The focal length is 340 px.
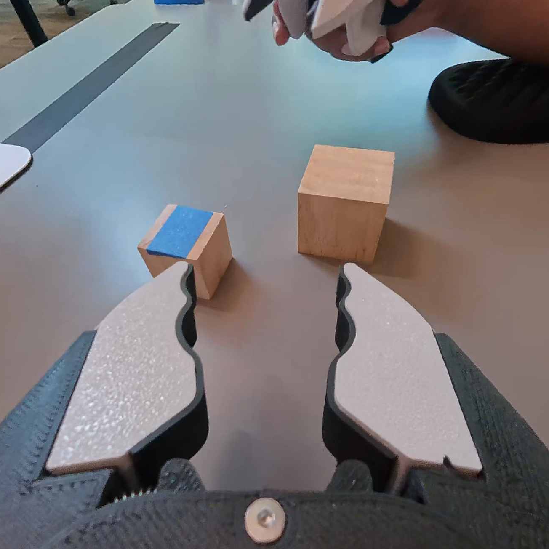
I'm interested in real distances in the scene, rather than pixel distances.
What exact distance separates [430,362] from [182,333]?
0.065m

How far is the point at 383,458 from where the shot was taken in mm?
63

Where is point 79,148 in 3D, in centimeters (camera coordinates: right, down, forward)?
(-19.1, -12.2, 33.4)

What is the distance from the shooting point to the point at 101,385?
7.4 cm

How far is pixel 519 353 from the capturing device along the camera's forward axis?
0.183 m

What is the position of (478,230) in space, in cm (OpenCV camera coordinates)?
(14.2, -3.0, 24.1)

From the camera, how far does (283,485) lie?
148 mm

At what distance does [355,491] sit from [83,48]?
65.2 cm

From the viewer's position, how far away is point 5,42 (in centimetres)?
273.7

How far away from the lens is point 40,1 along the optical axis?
3.385 meters

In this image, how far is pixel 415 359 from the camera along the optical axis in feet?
0.273

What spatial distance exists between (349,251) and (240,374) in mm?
104

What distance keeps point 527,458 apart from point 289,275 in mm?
169

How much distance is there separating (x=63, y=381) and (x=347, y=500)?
0.209 ft

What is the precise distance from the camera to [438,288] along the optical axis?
21.2 cm

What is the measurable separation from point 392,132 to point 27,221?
12.76 inches

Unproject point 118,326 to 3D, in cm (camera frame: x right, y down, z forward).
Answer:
(-4.3, 1.4, 9.1)

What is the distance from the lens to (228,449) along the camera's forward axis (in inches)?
6.23
